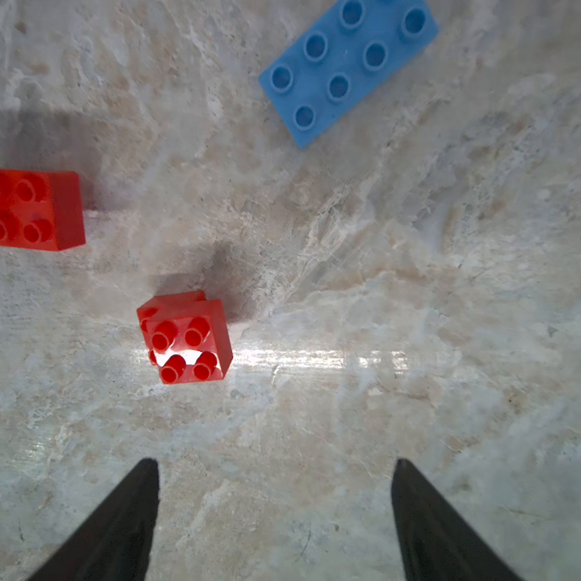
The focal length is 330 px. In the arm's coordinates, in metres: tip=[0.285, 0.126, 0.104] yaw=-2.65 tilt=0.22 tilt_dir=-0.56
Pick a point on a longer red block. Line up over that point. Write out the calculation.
Longer red block: pixel (0, 206)
Spot straight below the gripper: (302, 339)
Error right in the picture ≈ -0.131 m
Error up in the picture ≈ 0.069 m
Picture right, in the arm's axes = (cos(yaw), sin(yaw)) = (cos(-2.65), sin(-2.65)) = (-0.882, -0.472)
Picture up, in the arm's axes = (-sin(yaw), cos(yaw)) = (0.472, -0.882)
Move = error right × picture right + error up × picture up = -0.131 × (-0.882, -0.472) + 0.069 × (0.472, -0.882) = (0.148, 0.001) m
Target = tip + move = (0.285, 0.126) + (0.148, 0.001) = (0.433, 0.127) m
Distance to move = √(0.148² + 0.001²) = 0.148 m
Already lined up (within 0.02 m)? 0.148 ≥ 0.02, so no
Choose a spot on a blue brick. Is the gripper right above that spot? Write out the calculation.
Blue brick: pixel (346, 65)
Spot straight below the gripper: (302, 339)
Error right in the picture ≈ 0.016 m
Error up in the picture ≈ 0.119 m
Picture right, in the arm's axes = (cos(yaw), sin(yaw)) = (cos(-2.65), sin(-2.65)) = (-0.882, -0.472)
Picture up, in the arm's axes = (-sin(yaw), cos(yaw)) = (0.472, -0.882)
Move = error right × picture right + error up × picture up = 0.016 × (-0.882, -0.472) + 0.119 × (0.472, -0.882) = (0.042, -0.113) m
Target = tip + move = (0.285, 0.126) + (0.042, -0.113) = (0.327, 0.013) m
Distance to move = √(0.042² + (-0.113)²) = 0.121 m
Lined up (within 0.02 m)? 0.121 ≥ 0.02, so no
